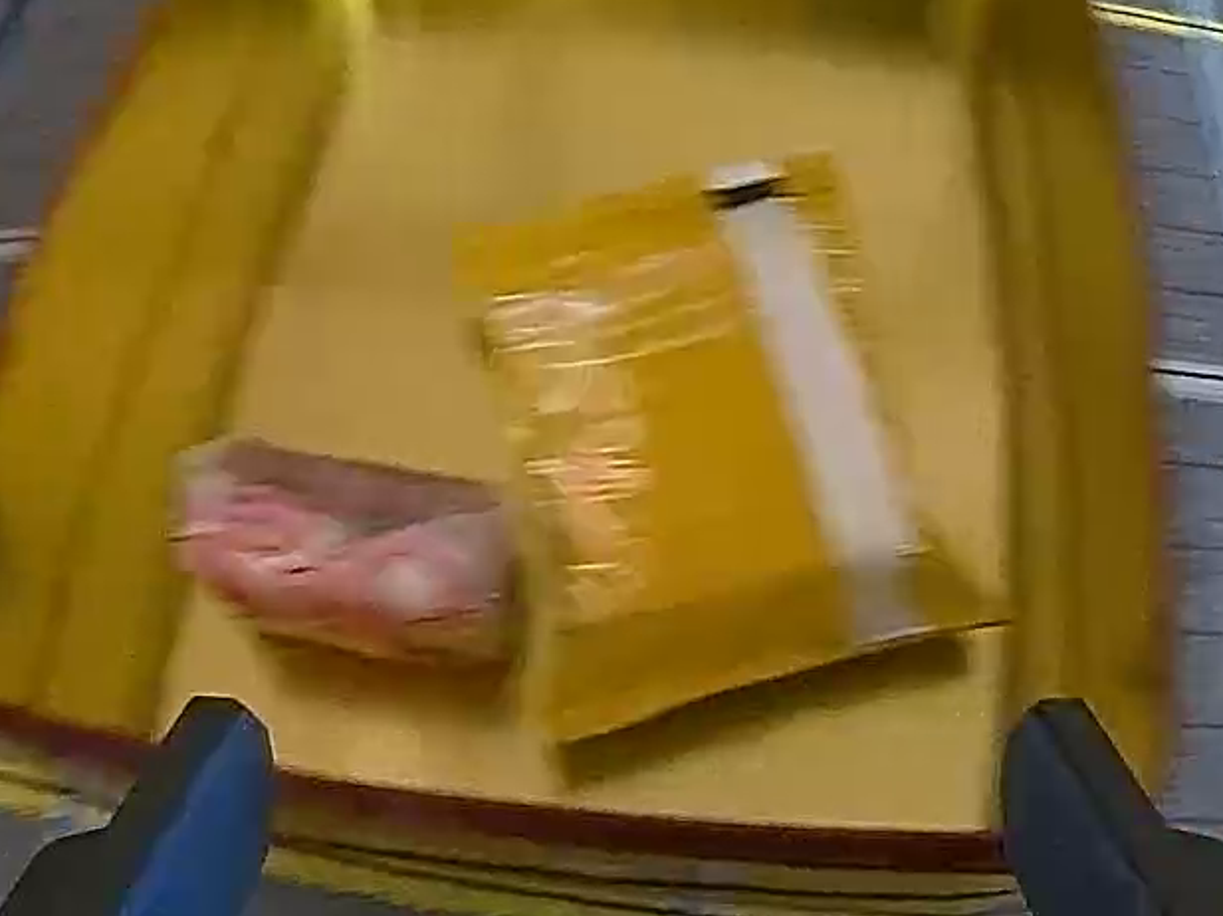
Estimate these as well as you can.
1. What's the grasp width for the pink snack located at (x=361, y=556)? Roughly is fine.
Best guess: 1in.
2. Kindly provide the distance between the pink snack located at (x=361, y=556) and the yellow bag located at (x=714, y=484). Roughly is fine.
Close to 2in.
